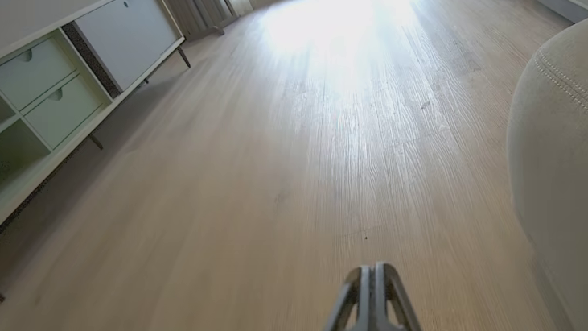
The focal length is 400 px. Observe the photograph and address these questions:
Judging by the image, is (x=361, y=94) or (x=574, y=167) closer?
(x=574, y=167)

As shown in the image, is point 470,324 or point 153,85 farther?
point 153,85

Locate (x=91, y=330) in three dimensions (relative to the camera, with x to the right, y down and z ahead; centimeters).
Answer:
(-44.9, 37.1, 94.2)

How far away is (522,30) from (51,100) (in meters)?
1.662

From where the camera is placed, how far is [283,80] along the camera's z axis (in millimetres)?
1820

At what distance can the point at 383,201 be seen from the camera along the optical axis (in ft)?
2.802

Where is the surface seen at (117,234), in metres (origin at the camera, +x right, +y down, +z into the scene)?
(-0.515, 0.211, 1.278)

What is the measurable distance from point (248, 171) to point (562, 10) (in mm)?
1065

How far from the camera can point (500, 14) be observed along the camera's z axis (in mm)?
1434

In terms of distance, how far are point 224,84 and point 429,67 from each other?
1135 mm

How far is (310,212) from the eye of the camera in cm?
94.3

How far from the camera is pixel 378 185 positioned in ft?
2.994

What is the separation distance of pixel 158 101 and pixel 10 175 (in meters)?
0.939

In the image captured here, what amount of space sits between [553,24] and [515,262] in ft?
3.252

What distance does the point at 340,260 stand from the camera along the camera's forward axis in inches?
30.17

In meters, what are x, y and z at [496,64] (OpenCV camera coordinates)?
(0.602, -0.304, 1.138)

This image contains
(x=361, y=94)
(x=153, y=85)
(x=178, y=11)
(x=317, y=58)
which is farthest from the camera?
(x=178, y=11)

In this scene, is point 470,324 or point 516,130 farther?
point 470,324

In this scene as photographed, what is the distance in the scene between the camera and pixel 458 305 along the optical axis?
22.26 inches

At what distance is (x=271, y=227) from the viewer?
961 millimetres

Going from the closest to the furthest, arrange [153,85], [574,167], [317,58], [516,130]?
[574,167], [516,130], [317,58], [153,85]

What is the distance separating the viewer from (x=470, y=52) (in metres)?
1.289

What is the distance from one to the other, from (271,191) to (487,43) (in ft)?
2.856
